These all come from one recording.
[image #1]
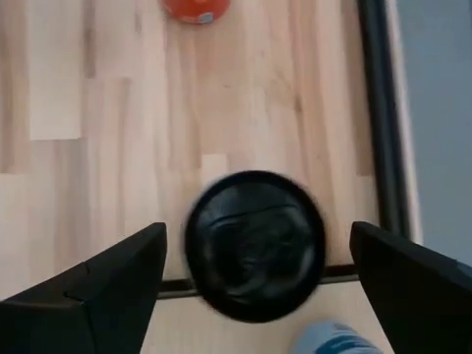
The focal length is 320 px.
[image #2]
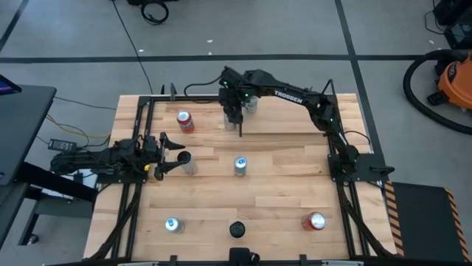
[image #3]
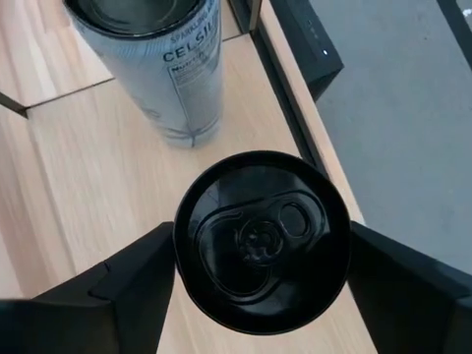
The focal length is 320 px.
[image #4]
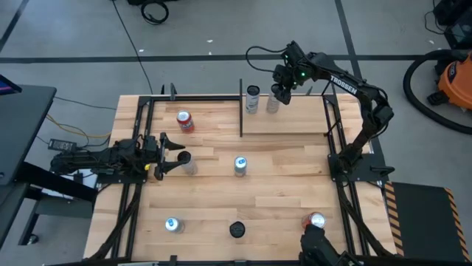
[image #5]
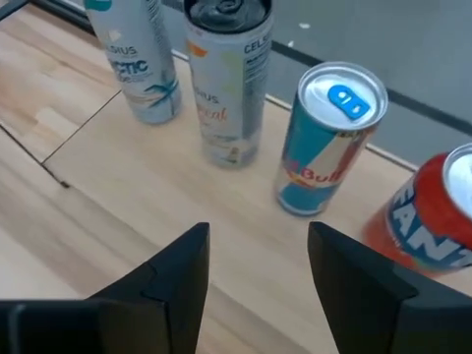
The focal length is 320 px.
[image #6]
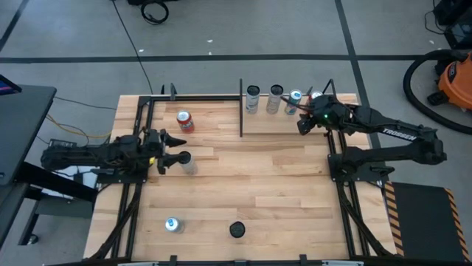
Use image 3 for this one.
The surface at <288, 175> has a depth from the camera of 9.9 cm.
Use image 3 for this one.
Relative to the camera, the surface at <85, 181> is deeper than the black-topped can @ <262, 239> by 16.4 cm.
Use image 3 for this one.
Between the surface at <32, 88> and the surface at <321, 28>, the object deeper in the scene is the surface at <321, 28>.
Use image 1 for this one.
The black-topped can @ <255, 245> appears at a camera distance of 24.7 cm.
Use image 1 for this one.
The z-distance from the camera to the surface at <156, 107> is 27.1 cm.
